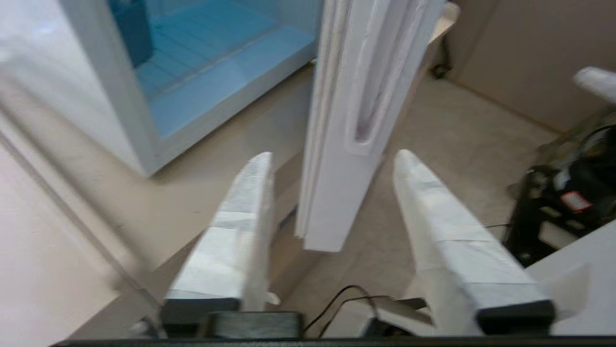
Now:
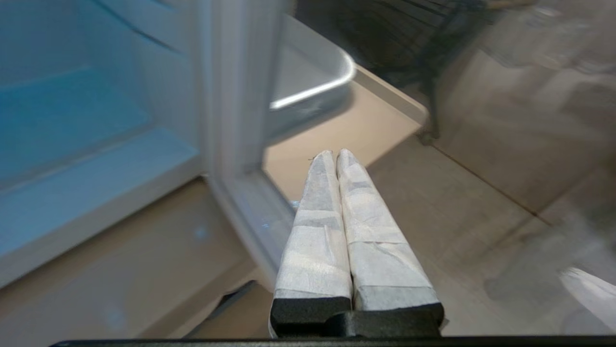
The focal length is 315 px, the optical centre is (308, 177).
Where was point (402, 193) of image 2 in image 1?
[423, 122]
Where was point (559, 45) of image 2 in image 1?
out of view
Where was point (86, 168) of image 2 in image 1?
[249, 54]
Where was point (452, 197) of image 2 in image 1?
[469, 120]
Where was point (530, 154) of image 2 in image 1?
[540, 67]
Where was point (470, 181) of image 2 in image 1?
[484, 105]
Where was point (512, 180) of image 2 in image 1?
[524, 96]
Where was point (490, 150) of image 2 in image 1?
[501, 70]
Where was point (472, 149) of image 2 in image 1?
[484, 72]
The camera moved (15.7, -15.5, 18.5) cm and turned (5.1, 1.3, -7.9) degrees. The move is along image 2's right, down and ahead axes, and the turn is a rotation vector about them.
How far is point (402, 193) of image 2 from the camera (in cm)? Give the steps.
Match in image 1: (423, 122)
Lens distortion: small
Corrected for the turn = (423, 122) rotated by (-5.1, -1.3, 7.9) degrees = (418, 166)
Shift in y = 166 - 193 = -27 px
Pixels from centre = 166 - 177 = -11 px
Depth = (focal length * move down - pixels from centre * move ahead) / shift = (315 * (-15.5) - (-11) * 18.5) / (-27) = (-4882.5 - (-203.5)) / (-27) = -4679 / (-27) = 173.3 cm
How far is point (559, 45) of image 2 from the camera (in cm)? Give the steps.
Match in image 1: out of view, so can't triangulate
Depth: about 130.3 cm
